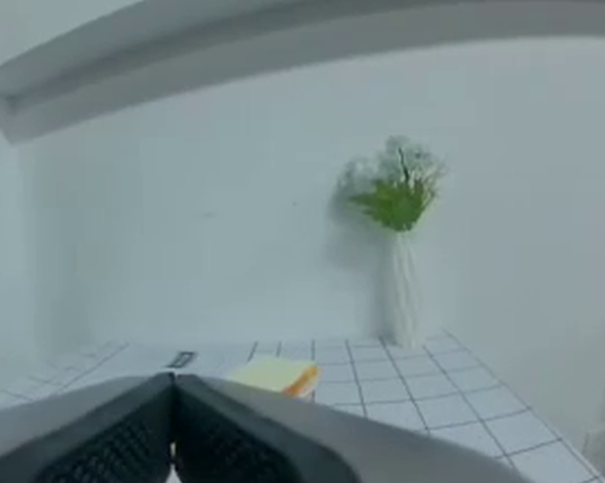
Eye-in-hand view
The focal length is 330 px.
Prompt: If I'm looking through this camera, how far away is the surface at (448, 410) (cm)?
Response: 41.8

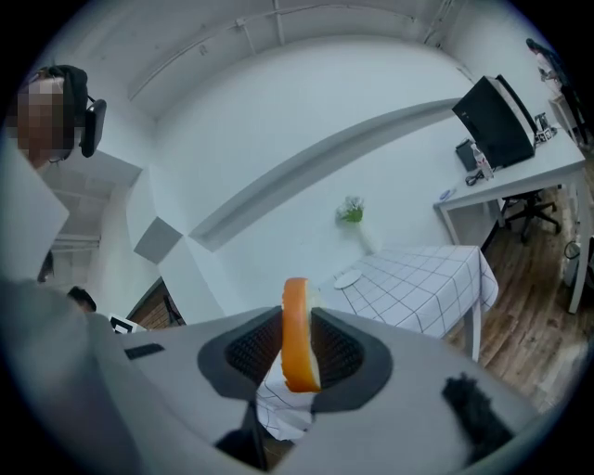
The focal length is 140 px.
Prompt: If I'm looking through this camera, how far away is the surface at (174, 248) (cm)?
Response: 75.5

